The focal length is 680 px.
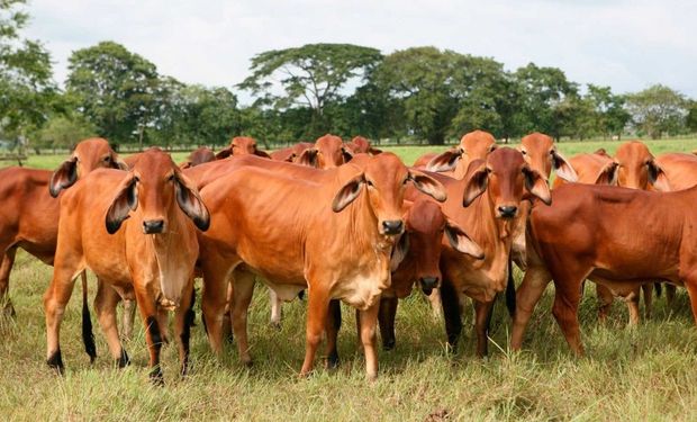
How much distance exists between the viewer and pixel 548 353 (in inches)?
196

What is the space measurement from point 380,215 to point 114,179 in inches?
84.0

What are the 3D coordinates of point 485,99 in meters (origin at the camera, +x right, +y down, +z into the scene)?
(9.92, -8.08, 49.66)

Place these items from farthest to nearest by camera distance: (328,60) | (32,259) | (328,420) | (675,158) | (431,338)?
(328,60), (32,259), (675,158), (431,338), (328,420)

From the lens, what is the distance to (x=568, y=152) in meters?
28.5

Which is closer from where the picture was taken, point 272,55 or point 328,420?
point 328,420

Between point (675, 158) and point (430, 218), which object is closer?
point (430, 218)

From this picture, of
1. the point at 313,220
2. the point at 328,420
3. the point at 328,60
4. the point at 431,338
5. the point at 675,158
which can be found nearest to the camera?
the point at 328,420

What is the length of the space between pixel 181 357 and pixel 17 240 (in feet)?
7.80

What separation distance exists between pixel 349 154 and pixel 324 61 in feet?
135

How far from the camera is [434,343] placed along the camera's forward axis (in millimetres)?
5316

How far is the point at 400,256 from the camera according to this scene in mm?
4566

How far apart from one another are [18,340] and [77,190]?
1324 mm

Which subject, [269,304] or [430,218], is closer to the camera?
[430,218]

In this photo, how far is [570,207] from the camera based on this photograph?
15.6ft

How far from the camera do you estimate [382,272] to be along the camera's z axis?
4285 mm

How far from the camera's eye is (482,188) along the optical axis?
471 centimetres

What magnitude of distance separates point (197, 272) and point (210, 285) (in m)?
0.44

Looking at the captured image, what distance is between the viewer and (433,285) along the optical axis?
4.50 metres

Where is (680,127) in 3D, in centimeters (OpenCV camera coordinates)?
(3187, -798, 6562)

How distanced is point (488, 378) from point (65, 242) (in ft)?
10.2

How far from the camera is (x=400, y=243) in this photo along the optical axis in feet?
15.1

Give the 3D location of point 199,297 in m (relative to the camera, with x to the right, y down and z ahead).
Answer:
(-1.51, 0.88, 6.94)
